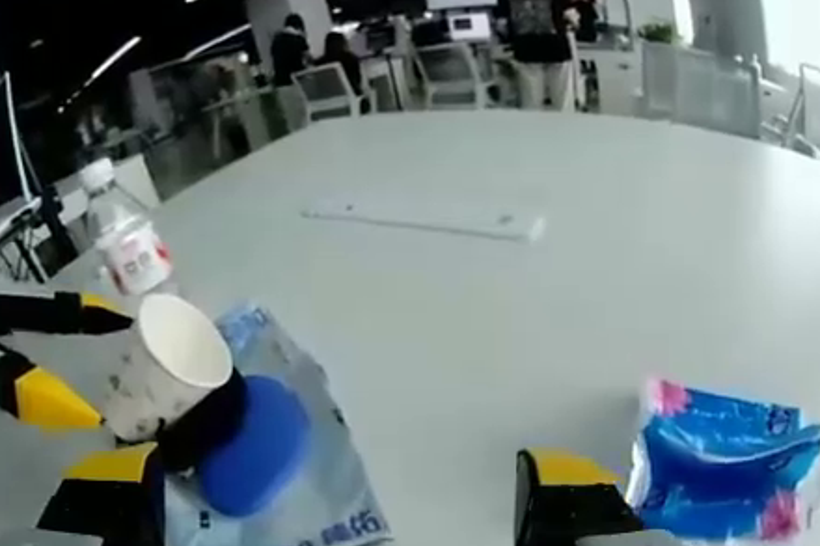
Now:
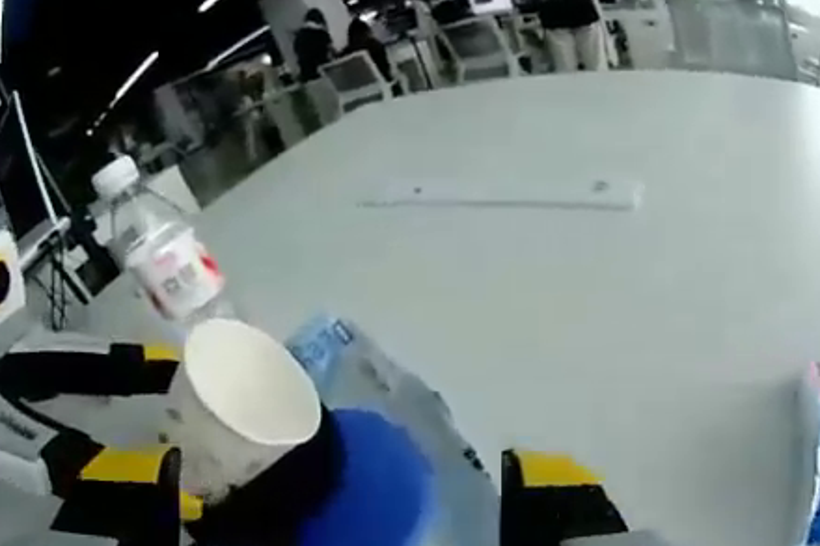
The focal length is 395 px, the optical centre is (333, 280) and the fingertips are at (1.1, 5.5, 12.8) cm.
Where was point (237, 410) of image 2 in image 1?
[173, 360]
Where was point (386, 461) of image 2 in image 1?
[278, 416]
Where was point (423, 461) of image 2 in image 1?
[305, 417]
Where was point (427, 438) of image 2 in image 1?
[310, 401]
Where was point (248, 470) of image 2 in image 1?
[176, 408]
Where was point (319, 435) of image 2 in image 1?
[229, 385]
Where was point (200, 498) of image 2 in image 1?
[139, 429]
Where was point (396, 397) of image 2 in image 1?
[293, 370]
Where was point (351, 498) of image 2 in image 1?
[248, 441]
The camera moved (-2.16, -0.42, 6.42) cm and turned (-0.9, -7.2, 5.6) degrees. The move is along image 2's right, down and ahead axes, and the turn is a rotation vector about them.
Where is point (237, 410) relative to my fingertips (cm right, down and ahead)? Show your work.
Match in image 1: (173, 360)
Lens distortion: small
With the camera's turn undone = (173, 360) rotated by (0.9, 7.2, -5.6) degrees = (236, 363)
Disparity in y = 363 - 410 = -47 px
Pixels from centre = 363 - 280 = 83 px
Depth = (focal length * move down - pixels from centre * move ahead) / disparity = (395 * (-0.42) - 83 * 6.42) / (-47) = (-165.9 - 532.86) / (-47) = -698.76 / (-47) = 14.9 cm
Right of the camera ~ -3.8 cm
Down from the camera ~ 5.2 cm
From the fingertips = (right, down, depth) - fingertips = (-3.8, 5.2, 14.9) - (1.1, 5.5, 12.8) = (-4.9, -0.3, 2.1) cm
Would closing now pinch that exact spot? no
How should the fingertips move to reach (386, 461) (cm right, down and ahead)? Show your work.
Match in image 1: (278, 416)
Lens distortion: too large to triangulate
Depth ~ 17.0 cm
Right of the camera ~ 2.5 cm
Down from the camera ~ 8.5 cm
From the fingertips = (right, down, depth) - fingertips = (2.5, 8.5, 17.0) - (1.1, 5.5, 12.8) = (1.4, 3.0, 4.2) cm
Would closing now pinch that exact spot? no
